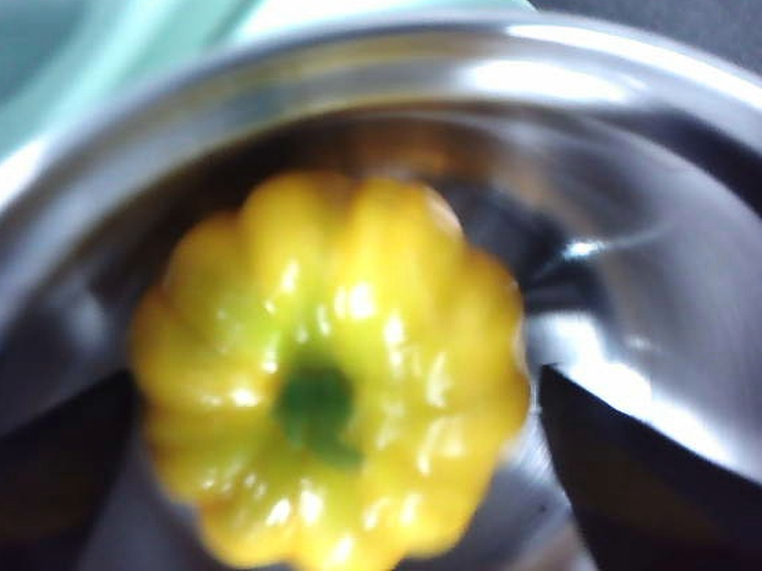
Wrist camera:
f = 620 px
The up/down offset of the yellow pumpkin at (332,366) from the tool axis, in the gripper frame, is 1.8 cm up.
